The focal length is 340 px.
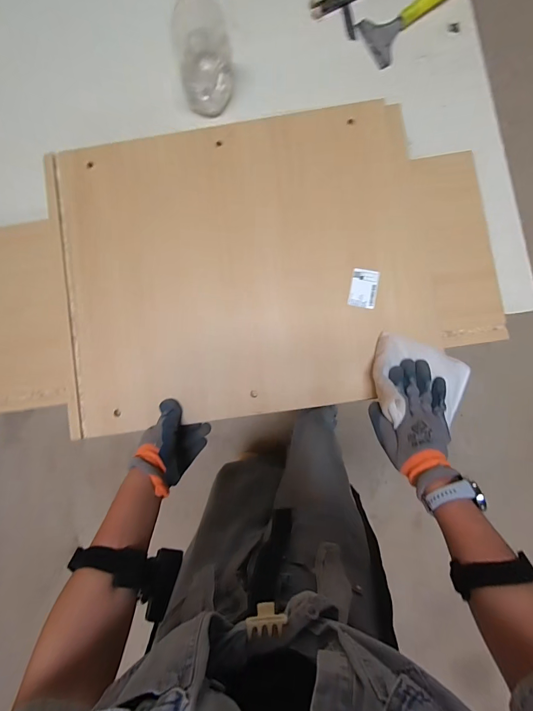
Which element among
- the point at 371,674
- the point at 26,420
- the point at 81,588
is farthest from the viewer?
the point at 26,420

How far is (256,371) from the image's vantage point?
547 mm

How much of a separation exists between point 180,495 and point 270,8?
1.33 metres

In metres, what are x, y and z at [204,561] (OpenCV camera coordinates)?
(-0.092, 0.302, 0.507)

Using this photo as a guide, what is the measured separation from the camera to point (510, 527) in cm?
177.7

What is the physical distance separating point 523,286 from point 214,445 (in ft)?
3.50

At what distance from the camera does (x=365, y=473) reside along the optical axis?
50.99 inches

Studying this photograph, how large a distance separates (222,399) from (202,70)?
0.54 metres

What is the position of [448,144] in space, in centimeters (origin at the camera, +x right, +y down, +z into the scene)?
(32.9, -38.1, 60.5)

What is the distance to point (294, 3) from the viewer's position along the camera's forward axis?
0.61m

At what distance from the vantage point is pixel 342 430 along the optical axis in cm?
133.0

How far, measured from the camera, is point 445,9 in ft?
1.95

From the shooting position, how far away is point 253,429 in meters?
1.34

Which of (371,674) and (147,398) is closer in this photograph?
(371,674)

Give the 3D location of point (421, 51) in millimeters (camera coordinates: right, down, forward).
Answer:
(278, -548, 598)

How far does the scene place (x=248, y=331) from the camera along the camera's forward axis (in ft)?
1.82

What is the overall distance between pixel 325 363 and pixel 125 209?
421mm

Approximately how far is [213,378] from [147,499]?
199 millimetres

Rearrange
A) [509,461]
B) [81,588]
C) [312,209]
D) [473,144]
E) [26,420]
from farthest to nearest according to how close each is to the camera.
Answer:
[509,461] > [26,420] > [473,144] > [312,209] > [81,588]

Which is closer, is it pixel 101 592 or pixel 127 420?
pixel 101 592

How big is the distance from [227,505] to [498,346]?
1.64m

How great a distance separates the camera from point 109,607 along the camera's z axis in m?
0.34

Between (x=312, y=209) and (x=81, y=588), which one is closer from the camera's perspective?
(x=81, y=588)
